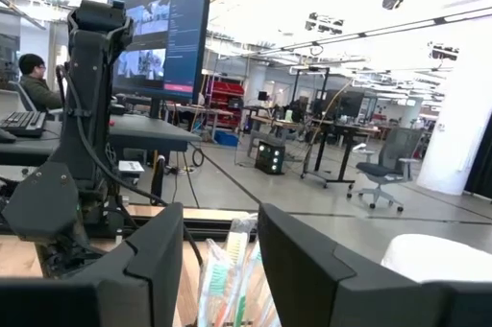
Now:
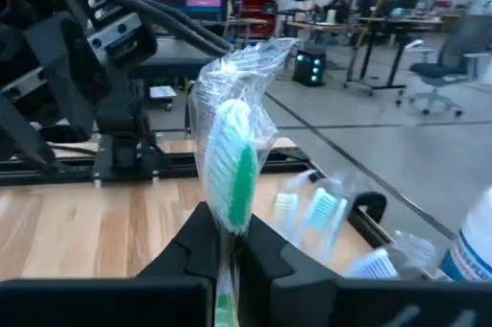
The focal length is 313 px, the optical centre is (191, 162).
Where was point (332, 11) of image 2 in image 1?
[290, 112]
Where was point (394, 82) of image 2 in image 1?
[344, 177]
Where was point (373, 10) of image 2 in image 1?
[323, 114]
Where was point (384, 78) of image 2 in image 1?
[336, 172]
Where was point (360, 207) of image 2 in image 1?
hidden
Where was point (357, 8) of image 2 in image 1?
[311, 111]
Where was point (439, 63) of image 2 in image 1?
[380, 164]
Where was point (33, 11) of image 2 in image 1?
moved
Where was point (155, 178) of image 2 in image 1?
[118, 237]
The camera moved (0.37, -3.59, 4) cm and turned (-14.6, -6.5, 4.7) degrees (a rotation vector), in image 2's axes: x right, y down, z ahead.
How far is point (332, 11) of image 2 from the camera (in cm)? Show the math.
In image 1: (290, 112)
Lens distortion: small
Without the rotation = (290, 112) rotated by (14.6, 6.5, -4.7) degrees = (333, 9)
Shift in y = 9 − 11 = -2 px, too small to triangulate
Estimated depth ≈ 456.3 cm
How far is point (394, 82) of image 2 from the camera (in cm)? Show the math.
In image 1: (344, 177)
Lens distortion: small
Without the rotation = (344, 177) rotated by (14.6, 6.5, -4.7) degrees = (393, 79)
Shift in y = 79 − 82 = -3 px, too small to triangulate
Estimated depth ≈ 451.5 cm
